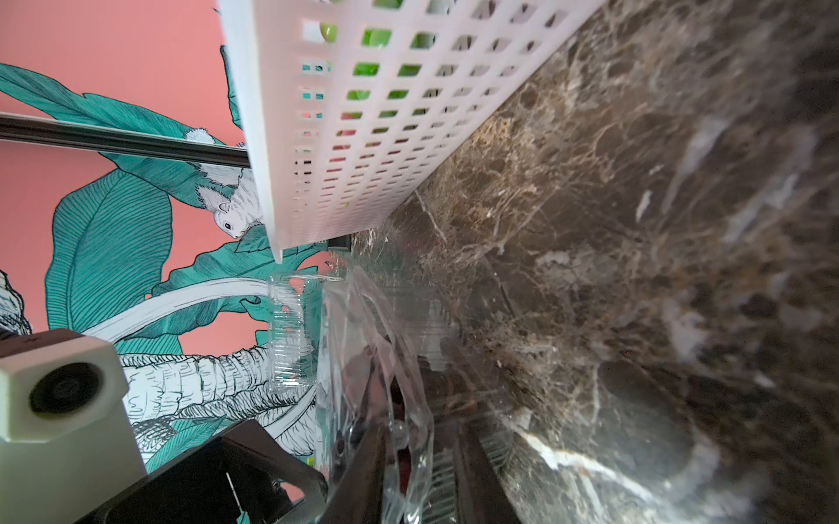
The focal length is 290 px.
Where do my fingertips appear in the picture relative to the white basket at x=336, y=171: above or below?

below

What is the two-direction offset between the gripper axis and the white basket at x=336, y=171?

40 mm left, then 64 mm up

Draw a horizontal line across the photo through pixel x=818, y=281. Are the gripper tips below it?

yes

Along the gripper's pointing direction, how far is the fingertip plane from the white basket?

85 mm

